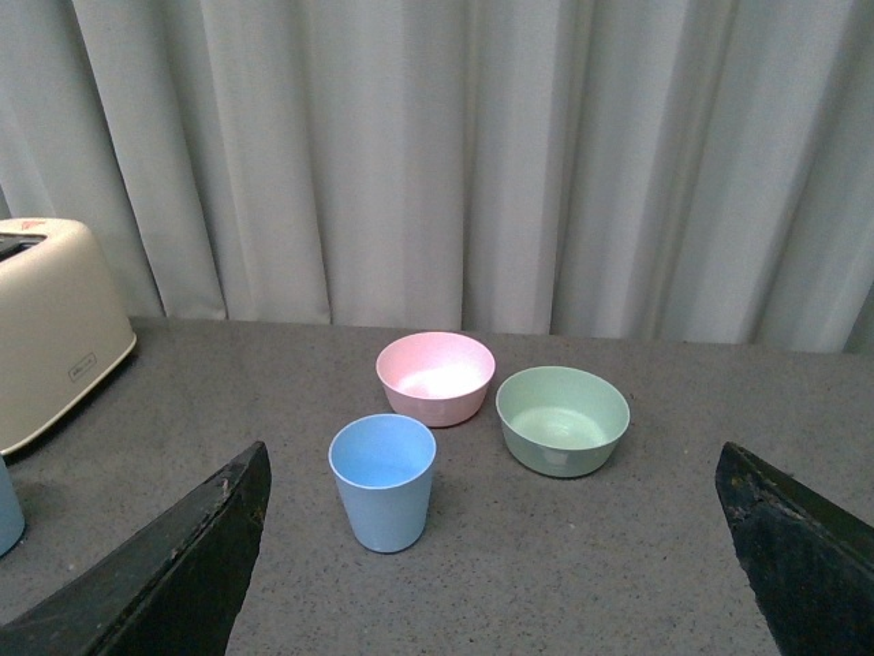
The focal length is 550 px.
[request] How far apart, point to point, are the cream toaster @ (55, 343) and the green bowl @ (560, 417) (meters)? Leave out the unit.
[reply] 0.500
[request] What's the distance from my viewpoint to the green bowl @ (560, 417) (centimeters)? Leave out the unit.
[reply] 53.7
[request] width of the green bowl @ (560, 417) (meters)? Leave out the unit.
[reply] 0.115
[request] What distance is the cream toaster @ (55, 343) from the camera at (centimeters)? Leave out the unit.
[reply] 52.5
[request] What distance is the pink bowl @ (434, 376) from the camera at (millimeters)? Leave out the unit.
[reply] 600
